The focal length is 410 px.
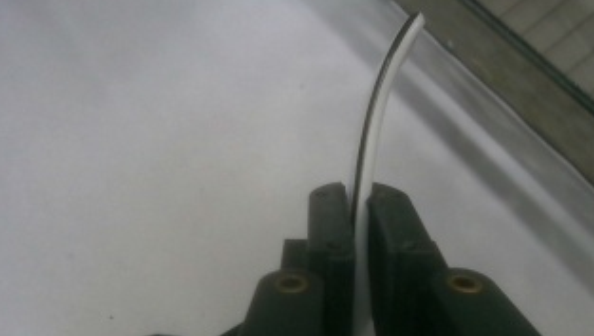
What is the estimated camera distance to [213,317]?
14.0 cm

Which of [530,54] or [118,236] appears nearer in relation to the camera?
[530,54]

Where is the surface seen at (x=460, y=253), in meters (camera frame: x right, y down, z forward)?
(0.052, 0.027, 0.128)

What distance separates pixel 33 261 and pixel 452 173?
0.525 ft

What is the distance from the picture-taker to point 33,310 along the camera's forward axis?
0.156 meters

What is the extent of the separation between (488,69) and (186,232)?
0.118 meters

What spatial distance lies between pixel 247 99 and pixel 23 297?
0.113m

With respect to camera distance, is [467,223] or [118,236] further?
[118,236]

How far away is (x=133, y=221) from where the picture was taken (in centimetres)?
15.8

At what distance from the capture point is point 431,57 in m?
0.151

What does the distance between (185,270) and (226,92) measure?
7.0 centimetres

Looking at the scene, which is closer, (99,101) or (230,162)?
(230,162)

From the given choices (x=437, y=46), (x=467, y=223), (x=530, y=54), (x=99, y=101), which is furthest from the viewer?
(x=99, y=101)

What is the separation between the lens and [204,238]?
0.150 metres

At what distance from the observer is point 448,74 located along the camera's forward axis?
0.484ft

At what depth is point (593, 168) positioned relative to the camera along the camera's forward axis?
11.8 centimetres

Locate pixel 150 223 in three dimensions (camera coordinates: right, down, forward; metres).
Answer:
(-0.054, 0.021, 0.156)

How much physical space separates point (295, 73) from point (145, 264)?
0.299ft

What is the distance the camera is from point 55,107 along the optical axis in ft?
0.602

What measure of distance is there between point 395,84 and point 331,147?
0.109ft

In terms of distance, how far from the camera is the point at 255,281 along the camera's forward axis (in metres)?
0.140

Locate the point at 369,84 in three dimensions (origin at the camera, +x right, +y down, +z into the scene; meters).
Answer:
(0.027, -0.031, 0.154)

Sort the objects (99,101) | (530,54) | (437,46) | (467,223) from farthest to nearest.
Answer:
(99,101) > (437,46) > (467,223) > (530,54)
